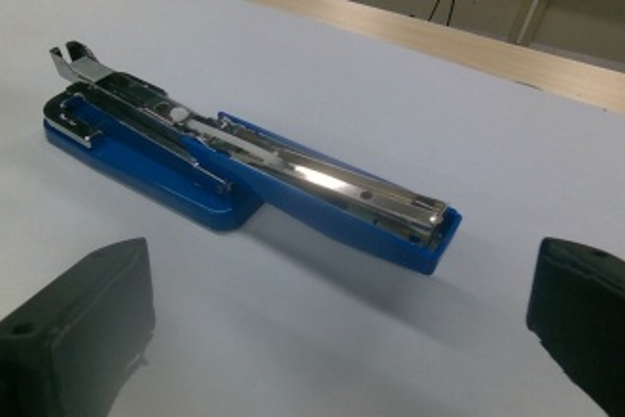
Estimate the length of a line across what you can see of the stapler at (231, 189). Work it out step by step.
Physical size ~ 4.8 cm
Endpoints: (214, 229), (259, 127)
Size in pixels = sqrt((259 - 214)**2 + (229 - 127)**2) = 111 px
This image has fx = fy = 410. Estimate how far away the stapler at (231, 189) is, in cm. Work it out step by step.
Distance = focal length * physical size / size in pixels = 410 * 4.8 / 111 = 17.7 cm
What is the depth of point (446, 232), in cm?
14.0
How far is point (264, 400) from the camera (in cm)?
13.4
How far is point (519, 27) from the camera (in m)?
1.206
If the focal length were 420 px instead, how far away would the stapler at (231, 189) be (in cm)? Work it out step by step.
Distance = focal length * physical size / size in pixels = 420 * 4.8 / 111 = 18.2 cm
